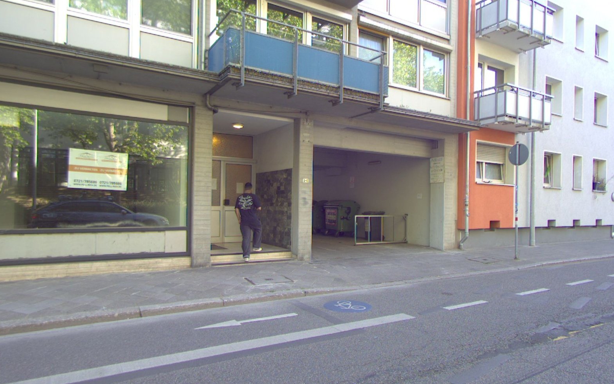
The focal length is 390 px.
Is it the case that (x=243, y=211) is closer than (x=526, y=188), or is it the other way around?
(x=243, y=211)

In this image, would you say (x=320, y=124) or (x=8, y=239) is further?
(x=320, y=124)

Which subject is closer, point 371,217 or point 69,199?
point 371,217

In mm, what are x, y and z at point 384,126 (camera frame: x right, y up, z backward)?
(2176, 1764, -10957)

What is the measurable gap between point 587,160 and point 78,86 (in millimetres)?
18884

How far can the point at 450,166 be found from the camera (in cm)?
1242

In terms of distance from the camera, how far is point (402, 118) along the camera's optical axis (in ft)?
34.9

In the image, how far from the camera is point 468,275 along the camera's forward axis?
8.46 m

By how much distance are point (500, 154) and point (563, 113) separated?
4.06 m

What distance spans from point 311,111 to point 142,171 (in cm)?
691

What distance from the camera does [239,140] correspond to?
458 inches

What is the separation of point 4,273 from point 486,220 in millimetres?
13345

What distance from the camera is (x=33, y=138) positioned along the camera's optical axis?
1321cm

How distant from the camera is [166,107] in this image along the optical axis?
26.0ft

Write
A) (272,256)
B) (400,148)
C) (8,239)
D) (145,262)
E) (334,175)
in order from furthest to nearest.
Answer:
(334,175) > (400,148) > (272,256) > (145,262) > (8,239)

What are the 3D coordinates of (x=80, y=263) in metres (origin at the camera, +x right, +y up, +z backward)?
(-4.23, -1.29, -7.09)

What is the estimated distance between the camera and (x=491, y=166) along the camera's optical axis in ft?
47.1

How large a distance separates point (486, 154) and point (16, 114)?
13407 mm

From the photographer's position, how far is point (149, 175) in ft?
39.8

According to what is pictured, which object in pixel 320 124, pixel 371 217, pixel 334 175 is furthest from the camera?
pixel 334 175

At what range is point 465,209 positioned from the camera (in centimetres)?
1241

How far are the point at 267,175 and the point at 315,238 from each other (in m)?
3.37

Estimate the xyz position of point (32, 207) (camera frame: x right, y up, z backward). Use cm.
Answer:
(-1252, -69, -1732)
